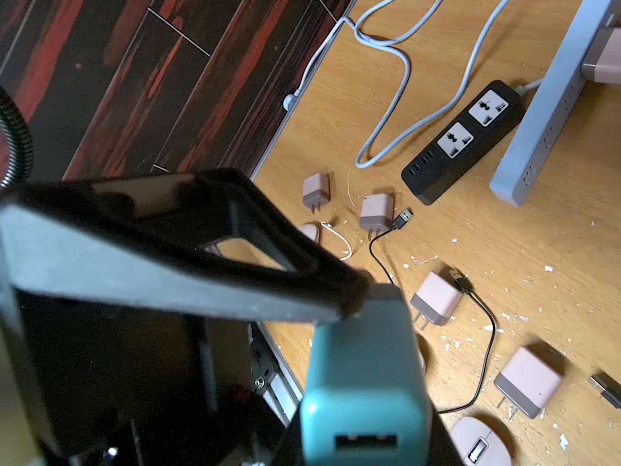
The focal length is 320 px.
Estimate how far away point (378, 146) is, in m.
0.51
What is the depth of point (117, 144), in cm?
59.3
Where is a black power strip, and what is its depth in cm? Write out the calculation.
Location: (490, 116)
Opposite edges: (448, 125), (480, 158)
Size in pixels = sqrt((480 - 448)^2 + (158 - 125)^2) = 46 px
Physical size: about 5.5 cm
Distance from the camera = focal length * physical size / size in pixels = 320 * 5.5 / 46 = 38.3 cm
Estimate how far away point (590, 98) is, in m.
0.35
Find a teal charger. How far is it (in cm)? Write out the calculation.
Location: (366, 407)
Opposite edges: (302, 401), (429, 401)
Size in pixels = 429 - 302 = 127 px
Physical size: about 2.6 cm
Distance from the camera = focal length * physical size / size in pixels = 320 * 2.6 / 127 = 6.6 cm
